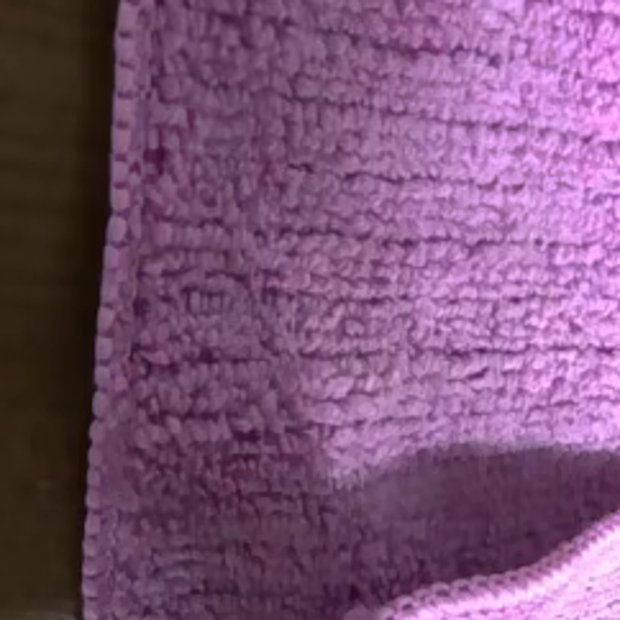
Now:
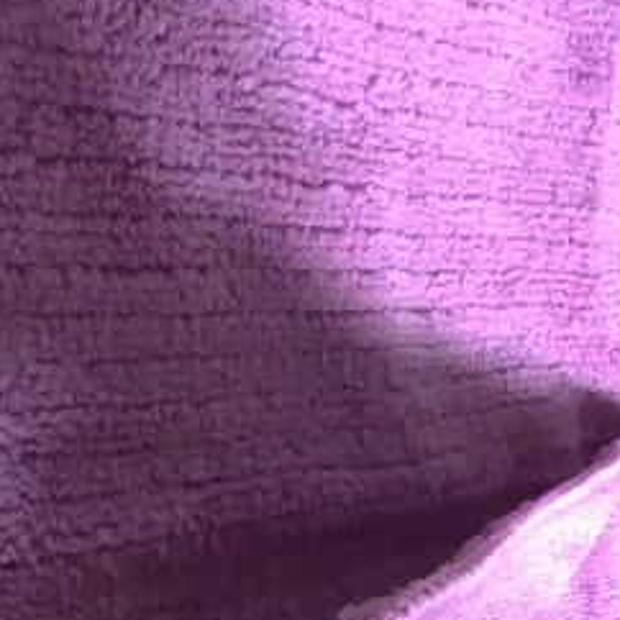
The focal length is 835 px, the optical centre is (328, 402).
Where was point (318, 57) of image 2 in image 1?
out of view
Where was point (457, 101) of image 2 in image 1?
out of view
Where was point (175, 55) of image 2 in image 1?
out of view
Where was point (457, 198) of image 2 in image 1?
out of view
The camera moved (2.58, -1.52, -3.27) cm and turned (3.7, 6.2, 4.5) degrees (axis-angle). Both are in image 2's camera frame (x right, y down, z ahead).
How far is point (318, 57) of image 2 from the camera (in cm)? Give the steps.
Same point in image 1: out of view, so can't triangulate
Depth ≈ 14.5 cm
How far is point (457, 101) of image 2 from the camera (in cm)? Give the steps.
Same point in image 1: out of view, so can't triangulate
Depth ≈ 16.8 cm
